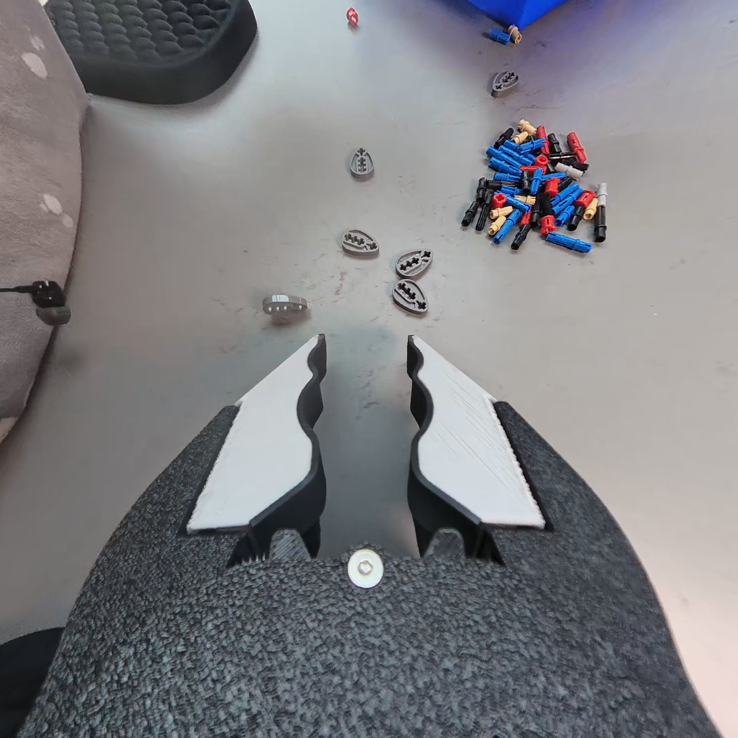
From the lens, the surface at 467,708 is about 0.04 metres away.
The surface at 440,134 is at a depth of 0.21 metres.
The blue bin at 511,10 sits 0.22 metres from the camera.
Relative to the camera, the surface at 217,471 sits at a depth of 0.07 metres.
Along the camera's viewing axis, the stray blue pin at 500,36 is 0.23 metres out.
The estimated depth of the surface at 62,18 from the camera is 0.24 metres.
